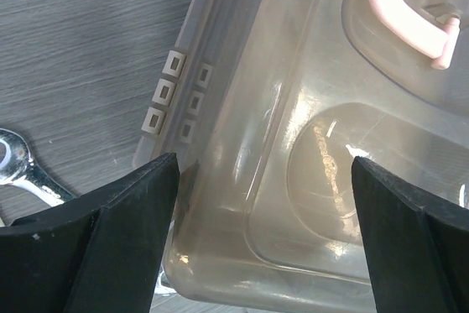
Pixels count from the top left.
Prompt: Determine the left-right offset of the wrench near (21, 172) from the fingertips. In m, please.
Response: Roughly 0.209 metres left.

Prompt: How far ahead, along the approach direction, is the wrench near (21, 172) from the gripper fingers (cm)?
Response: Still 6.2 centimetres.

